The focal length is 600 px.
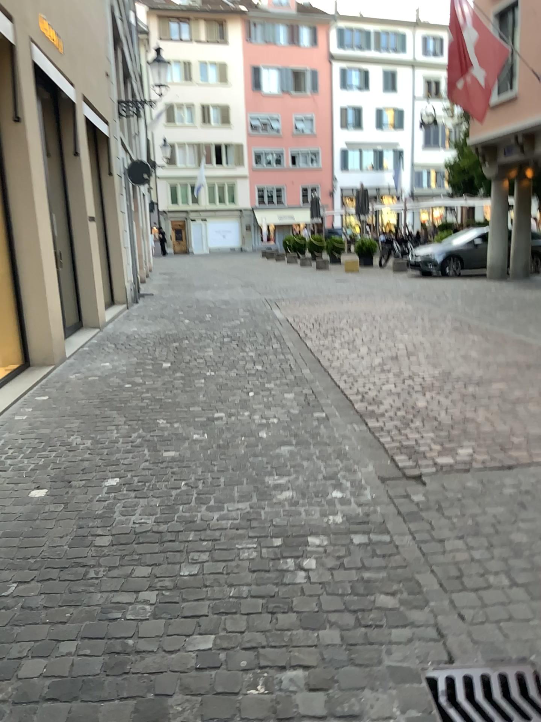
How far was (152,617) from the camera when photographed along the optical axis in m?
2.15

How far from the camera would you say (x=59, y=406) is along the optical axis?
16.2ft

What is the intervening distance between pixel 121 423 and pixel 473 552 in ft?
9.04

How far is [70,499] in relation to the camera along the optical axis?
3.18 m

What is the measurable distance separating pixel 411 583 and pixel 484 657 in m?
0.43

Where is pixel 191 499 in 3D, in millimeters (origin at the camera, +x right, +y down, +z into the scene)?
(-407, 764, 3146)

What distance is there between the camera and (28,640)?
6.68 ft

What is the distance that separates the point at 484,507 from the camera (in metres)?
2.94

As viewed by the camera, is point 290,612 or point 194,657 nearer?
point 194,657

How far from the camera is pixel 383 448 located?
153 inches

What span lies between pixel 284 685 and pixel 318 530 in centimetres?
101

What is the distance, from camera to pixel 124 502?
3131mm

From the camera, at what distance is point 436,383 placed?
4.93 metres

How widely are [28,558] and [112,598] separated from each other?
0.52m

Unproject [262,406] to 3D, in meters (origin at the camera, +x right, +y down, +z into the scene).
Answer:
(-0.06, 0.42, 4.74)

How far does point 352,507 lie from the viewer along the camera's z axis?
302 centimetres

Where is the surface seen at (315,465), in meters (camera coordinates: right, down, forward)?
(0.28, 0.67, 3.60)

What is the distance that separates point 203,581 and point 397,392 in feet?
9.27

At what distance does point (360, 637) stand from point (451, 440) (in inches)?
85.0
